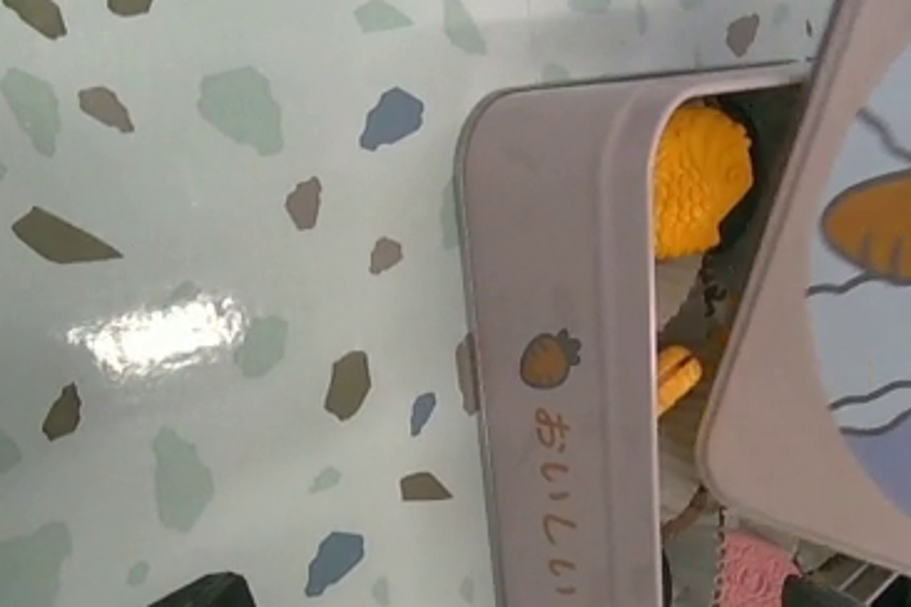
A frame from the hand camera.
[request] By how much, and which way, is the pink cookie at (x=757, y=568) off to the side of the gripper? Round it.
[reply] For the pink cookie at (x=757, y=568): 7 cm right.
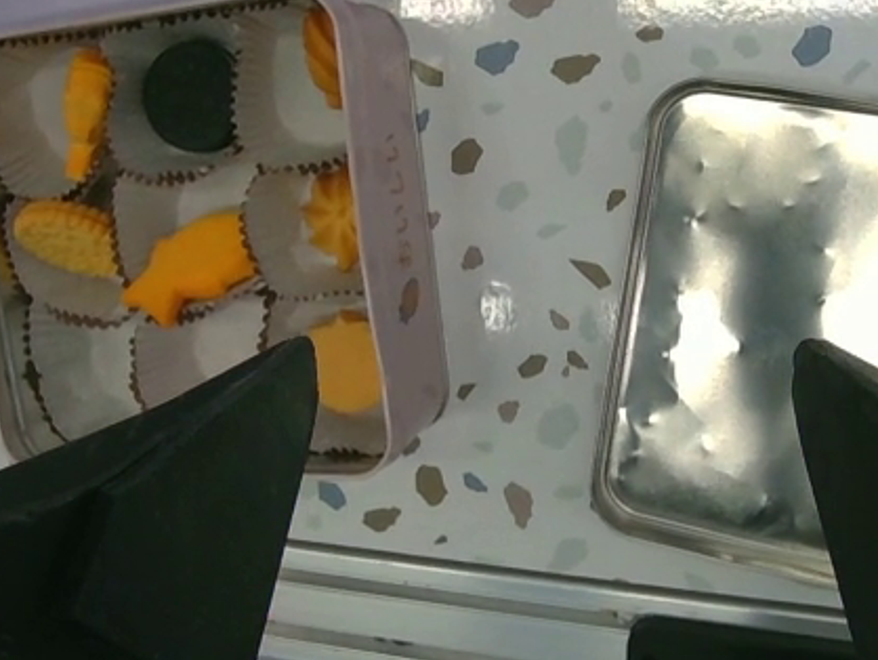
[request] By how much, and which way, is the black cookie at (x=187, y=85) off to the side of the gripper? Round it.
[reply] For the black cookie at (x=187, y=85): 15 cm left.
